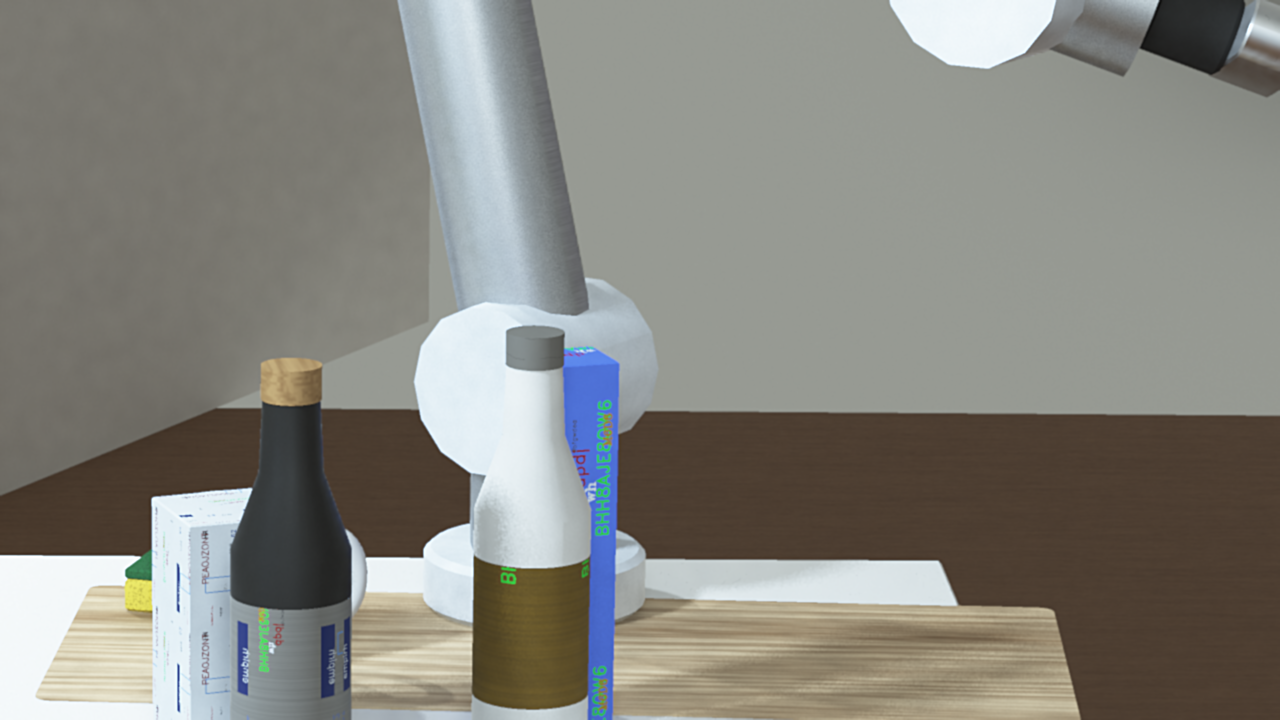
Operator: Please verify whether the lens is less than 120 centimetres from the bottle at pixel column 532, row 550.
a. Yes
b. No
Robot: b.
Operator: The bottle at pixel column 532, row 550 to pixel column 142, row 614, how far?
a. 27 centimetres
b. 19 centimetres
c. 39 centimetres
d. 13 centimetres
Robot: c.
Operator: Pixel column 142, row 614 is how far from the camera?
a. 149 centimetres
b. 86 centimetres
c. 259 centimetres
Robot: c.
Operator: Which of pixel column 489, row 509 and pixel column 3, row 435 is the camera farther from?
a. pixel column 3, row 435
b. pixel column 489, row 509
Robot: a.
Operator: Check whether the distance from the camera to pixel column 524, row 619 exceeds 500 centimetres.
a. No
b. Yes
Robot: a.
Operator: Which would the camera see as farther away: pixel column 545, row 177 or pixel column 294, row 695?
a. pixel column 545, row 177
b. pixel column 294, row 695
Robot: a.
Operator: how far away is pixel column 293, row 551 from the camera in this shot
a. 382 centimetres
b. 666 centimetres
c. 220 centimetres
Robot: c.
Operator: distance from pixel column 489, row 509 to pixel column 294, row 695?
a. 15 centimetres
b. 8 centimetres
Robot: a.
